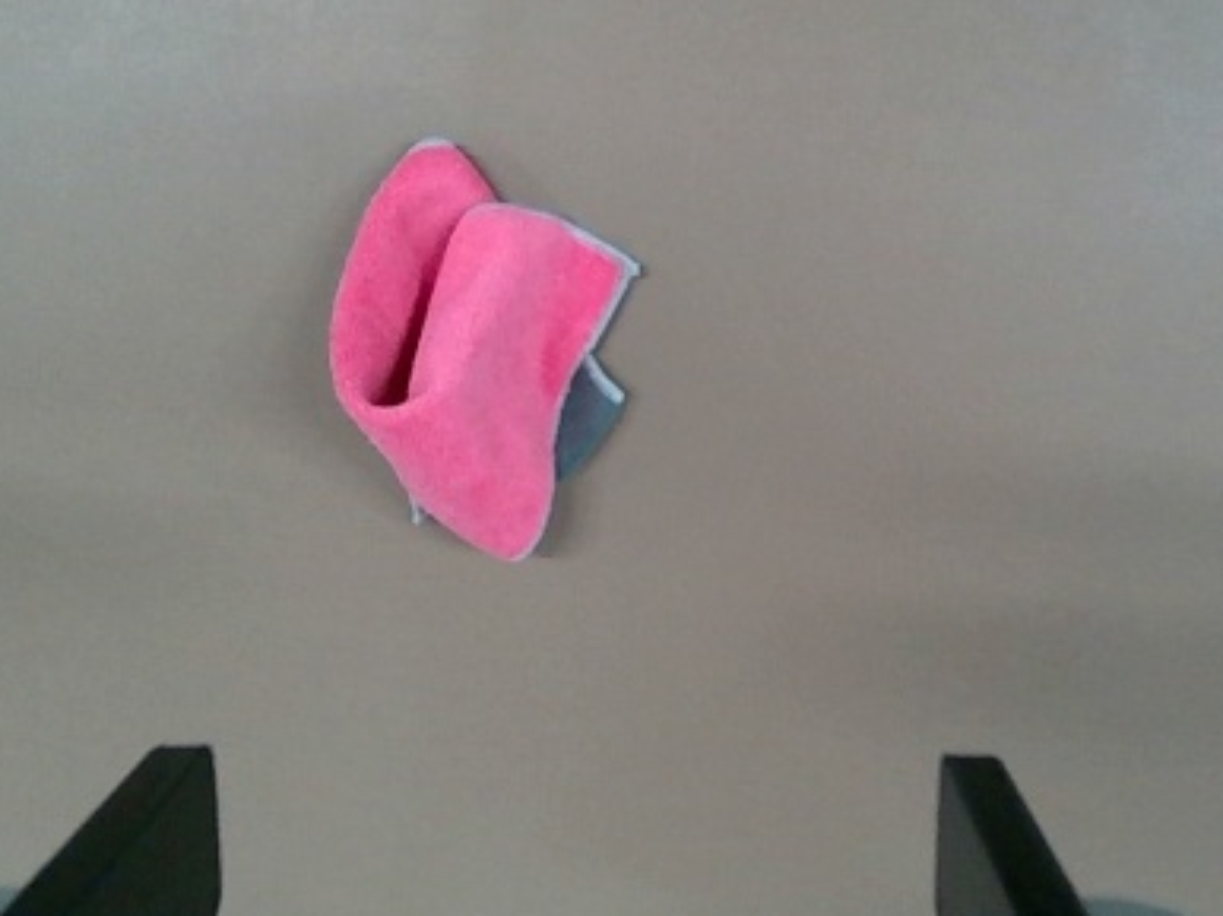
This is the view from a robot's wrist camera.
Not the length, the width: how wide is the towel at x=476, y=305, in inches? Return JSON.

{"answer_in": 5.5}

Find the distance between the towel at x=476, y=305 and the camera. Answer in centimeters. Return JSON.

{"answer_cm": 52.2}

